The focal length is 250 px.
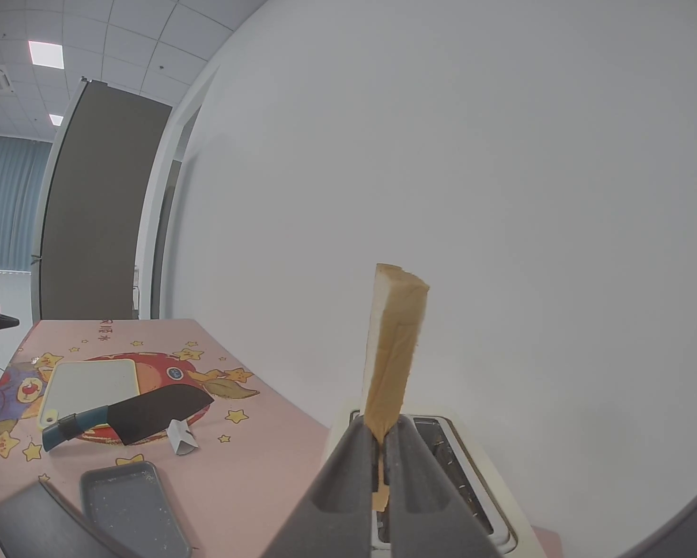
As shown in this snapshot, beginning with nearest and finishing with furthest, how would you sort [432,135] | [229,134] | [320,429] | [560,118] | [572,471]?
[572,471] → [560,118] → [432,135] → [320,429] → [229,134]

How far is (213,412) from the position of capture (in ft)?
1.280

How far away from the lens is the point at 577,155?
0.623ft

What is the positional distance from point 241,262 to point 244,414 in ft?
1.271

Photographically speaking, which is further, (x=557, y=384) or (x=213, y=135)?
(x=213, y=135)

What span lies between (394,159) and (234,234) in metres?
0.520

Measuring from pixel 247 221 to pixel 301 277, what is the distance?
0.294 m

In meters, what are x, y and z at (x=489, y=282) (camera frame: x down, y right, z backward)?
(0.003, 0.160, -0.253)

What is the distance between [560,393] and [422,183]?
313 millimetres

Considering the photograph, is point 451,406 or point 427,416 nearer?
point 427,416

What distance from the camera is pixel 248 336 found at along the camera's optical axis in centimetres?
59.8

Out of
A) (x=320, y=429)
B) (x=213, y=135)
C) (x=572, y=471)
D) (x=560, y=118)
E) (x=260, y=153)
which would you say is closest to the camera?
(x=572, y=471)

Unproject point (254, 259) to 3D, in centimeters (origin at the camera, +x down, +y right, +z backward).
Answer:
(-4.9, -23.1, -59.8)

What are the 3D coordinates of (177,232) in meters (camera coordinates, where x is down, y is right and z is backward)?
(-0.256, -0.941, -1.219)

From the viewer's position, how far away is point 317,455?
0.332 m

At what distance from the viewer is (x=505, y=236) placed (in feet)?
0.806

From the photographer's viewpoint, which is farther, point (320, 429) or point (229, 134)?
point (229, 134)

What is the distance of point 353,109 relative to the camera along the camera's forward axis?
419 mm

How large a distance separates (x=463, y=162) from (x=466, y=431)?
317mm

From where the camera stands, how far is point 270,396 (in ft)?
1.586

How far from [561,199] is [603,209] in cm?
4.8

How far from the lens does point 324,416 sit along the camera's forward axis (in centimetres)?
40.9

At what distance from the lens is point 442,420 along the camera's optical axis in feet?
0.680
